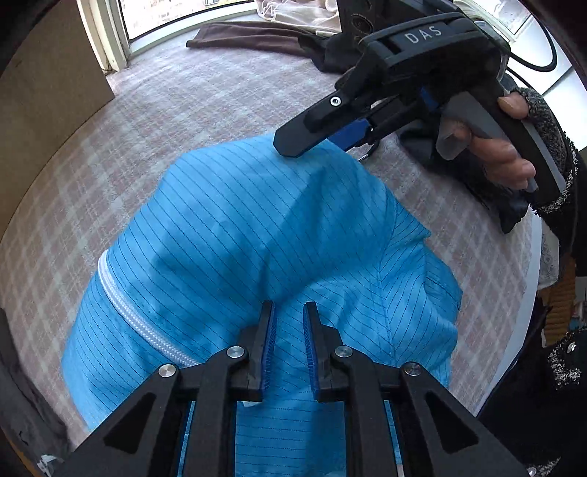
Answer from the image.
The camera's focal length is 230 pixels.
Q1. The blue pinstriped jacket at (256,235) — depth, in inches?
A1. 4.6 in

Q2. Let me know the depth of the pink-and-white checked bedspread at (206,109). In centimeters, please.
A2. 18.4 cm

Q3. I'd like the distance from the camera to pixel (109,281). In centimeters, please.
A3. 9.7 cm

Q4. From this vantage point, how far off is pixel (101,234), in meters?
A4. 0.142 m

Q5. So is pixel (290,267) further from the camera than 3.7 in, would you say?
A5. yes

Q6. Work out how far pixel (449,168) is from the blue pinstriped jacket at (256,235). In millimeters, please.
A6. 244 mm

